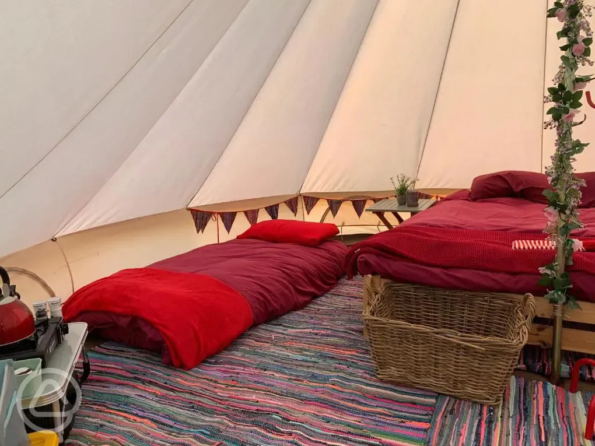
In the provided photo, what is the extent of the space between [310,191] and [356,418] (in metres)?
2.80

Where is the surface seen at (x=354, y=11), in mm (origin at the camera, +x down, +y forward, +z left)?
(-1417, 3083, -386)

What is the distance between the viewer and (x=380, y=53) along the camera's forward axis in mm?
3520

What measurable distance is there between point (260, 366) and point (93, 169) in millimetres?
1403

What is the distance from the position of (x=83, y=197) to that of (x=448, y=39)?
2.83m

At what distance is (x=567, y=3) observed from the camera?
5.27 ft

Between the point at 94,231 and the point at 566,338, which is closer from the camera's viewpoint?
the point at 566,338

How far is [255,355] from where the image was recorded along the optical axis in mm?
2068

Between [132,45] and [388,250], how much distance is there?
1.43 meters

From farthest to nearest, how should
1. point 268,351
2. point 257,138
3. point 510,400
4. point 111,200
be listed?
point 257,138 > point 111,200 > point 268,351 > point 510,400

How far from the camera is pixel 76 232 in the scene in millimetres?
2766

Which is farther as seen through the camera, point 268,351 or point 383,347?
point 268,351

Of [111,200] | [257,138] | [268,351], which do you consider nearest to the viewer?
[268,351]

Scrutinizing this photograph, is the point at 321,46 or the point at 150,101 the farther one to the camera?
the point at 321,46

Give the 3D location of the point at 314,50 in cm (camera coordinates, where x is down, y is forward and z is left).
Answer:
(-121, 321, -12)

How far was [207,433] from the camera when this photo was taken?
152 centimetres

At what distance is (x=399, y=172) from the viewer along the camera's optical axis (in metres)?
4.15

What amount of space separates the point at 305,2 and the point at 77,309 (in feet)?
7.11

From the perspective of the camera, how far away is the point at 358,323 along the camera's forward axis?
2.43 m

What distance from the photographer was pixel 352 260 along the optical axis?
2164mm

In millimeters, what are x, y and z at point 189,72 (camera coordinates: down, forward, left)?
(-819, 2499, 585)

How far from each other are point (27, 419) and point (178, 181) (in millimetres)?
2112

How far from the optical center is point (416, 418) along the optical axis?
1.56 metres
